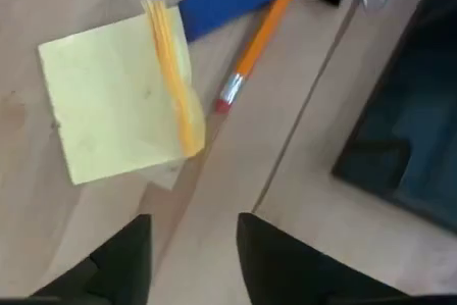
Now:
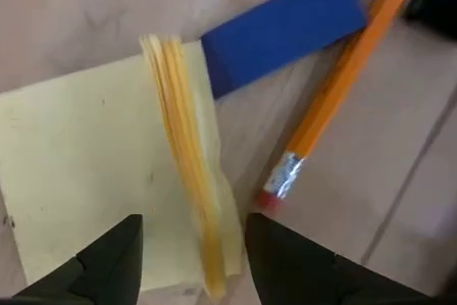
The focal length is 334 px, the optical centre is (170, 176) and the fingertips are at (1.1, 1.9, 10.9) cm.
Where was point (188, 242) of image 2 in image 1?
[171, 134]
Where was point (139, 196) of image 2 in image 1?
[140, 106]
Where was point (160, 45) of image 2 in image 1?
[154, 8]
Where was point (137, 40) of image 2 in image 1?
[139, 3]
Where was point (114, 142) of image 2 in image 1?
[125, 71]
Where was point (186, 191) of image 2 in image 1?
[170, 100]
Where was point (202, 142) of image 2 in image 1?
[180, 69]
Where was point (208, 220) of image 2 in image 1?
[183, 116]
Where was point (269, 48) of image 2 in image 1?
[219, 11]
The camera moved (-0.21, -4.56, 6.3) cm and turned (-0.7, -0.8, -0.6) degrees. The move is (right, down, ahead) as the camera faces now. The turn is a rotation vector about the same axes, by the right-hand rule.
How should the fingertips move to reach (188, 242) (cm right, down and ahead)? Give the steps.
In image 1: (171, 134)
Lens distortion: small
With the camera's turn undone = (171, 134) rotated by (0.7, 0.8, 0.6) degrees = (176, 130)
Shift in y = 130 − 242 = -112 px
Pixels from centre = 130 − 176 = -46 px
Depth = (focal length × move down − pixels from centre × move ahead) / shift = (334 × (-4.56) − (-46) × 6.3) / (-112) = (-1523.04 − (-289.8)) / (-112) = -1233.24 / (-112) = 11.0 cm
Right of the camera = (x − centre x) × depth / focal length = (188 − 170) × 11.0 / 334 = 0.6 cm
Down from the camera = (y − centre y) × depth / focal length = (242 − 176) × 11.0 / 334 = 2.2 cm
Offset = (right, down, depth) − fingertips = (0.6, 2.2, 11.0) − (1.1, 1.9, 10.9) = (-0.5, 0.3, 0.1) cm
Would closing now pinch that exact spot? yes
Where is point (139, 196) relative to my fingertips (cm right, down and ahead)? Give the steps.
In image 1: (140, 106)
Lens distortion: small
With the camera's turn undone = (140, 106) rotated by (0.7, 0.8, 0.6) degrees = (145, 102)
Shift in y = 102 − 196 = -94 px
Pixels from centre = 102 − 176 = -74 px
Depth = (focal length × move down − pixels from centre × move ahead) / shift = (334 × (-4.56) − (-74) × 6.3) / (-94) = (-1523.04 − (-466.2)) / (-94) = -1056.84 / (-94) = 11.2 cm
Right of the camera = (x − centre x) × depth / focal length = (139 − 170) × 11.2 / 334 = -1.0 cm
Down from the camera = (y − centre y) × depth / focal length = (196 − 176) × 11.2 / 334 = 0.7 cm
Offset = (right, down, depth) − fingertips = (-1.0, 0.7, 11.2) − (1.1, 1.9, 10.9) = (-2.1, -1.2, 0.3) cm
Would closing now pinch that exact spot? maybe
